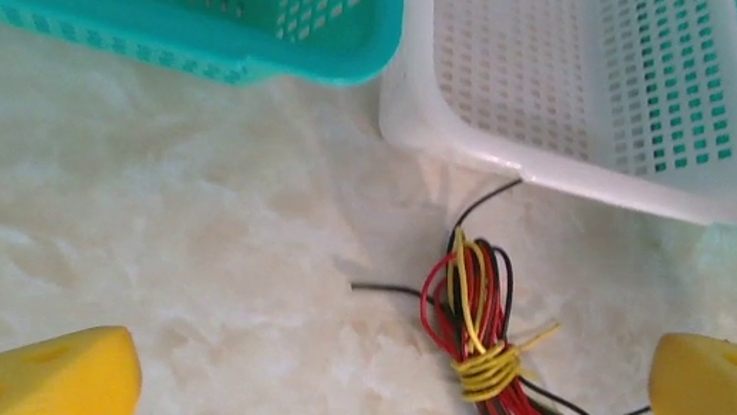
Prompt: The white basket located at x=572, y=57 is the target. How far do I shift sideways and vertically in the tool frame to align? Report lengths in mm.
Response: Right by 143 mm, then down by 55 mm

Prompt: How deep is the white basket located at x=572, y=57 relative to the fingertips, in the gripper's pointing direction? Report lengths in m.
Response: Approx. 0.368 m

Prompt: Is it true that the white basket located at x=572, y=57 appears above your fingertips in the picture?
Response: Yes

